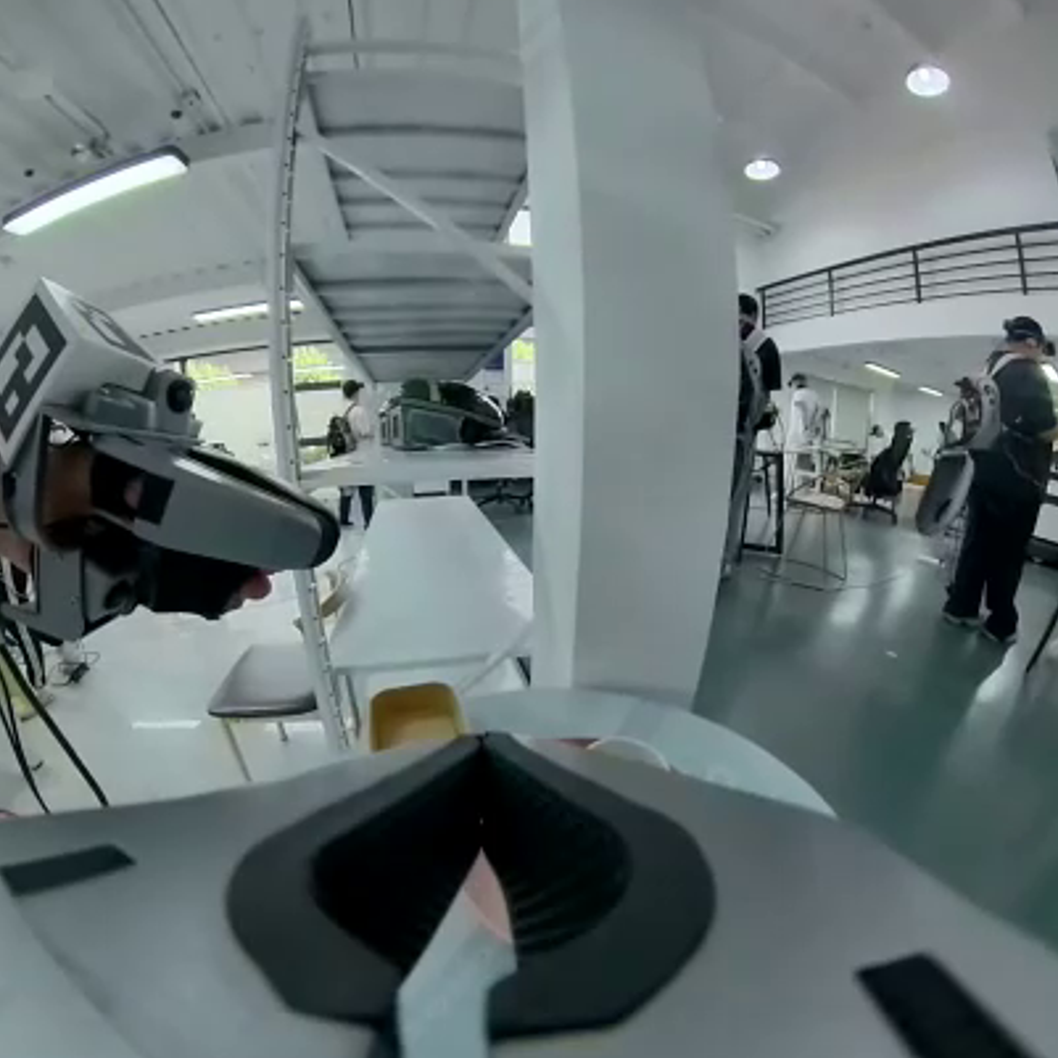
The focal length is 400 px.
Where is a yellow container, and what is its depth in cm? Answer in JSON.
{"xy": [415, 713], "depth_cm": 52.1}
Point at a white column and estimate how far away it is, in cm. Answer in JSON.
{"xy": [623, 299], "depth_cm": 45.0}
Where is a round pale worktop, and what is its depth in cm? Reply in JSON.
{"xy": [713, 740], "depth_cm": 43.9}
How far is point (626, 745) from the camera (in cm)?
36.8
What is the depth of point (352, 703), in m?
1.293
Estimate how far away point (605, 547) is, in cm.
52.8
